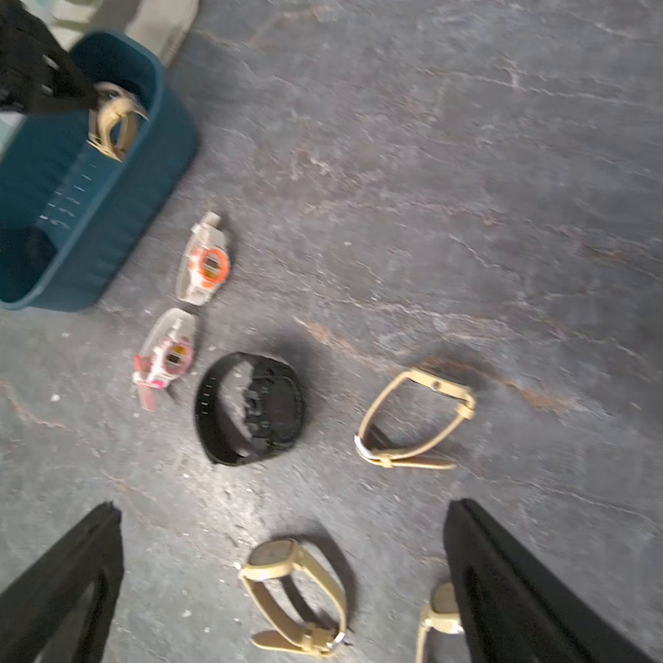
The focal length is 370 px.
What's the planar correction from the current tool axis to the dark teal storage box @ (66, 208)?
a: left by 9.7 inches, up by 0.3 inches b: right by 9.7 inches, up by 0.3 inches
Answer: a: left by 9.7 inches, up by 0.3 inches
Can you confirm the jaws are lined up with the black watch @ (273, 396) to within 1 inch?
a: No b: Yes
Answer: a: No
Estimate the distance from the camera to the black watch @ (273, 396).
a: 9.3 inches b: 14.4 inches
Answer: a: 9.3 inches
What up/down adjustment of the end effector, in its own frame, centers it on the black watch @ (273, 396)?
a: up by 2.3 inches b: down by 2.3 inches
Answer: b: down by 2.3 inches
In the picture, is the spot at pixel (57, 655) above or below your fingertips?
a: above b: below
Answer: b: below
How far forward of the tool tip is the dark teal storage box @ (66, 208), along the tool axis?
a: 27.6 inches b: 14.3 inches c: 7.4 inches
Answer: b: 14.3 inches
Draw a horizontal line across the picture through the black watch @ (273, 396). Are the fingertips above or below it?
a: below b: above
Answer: a: below
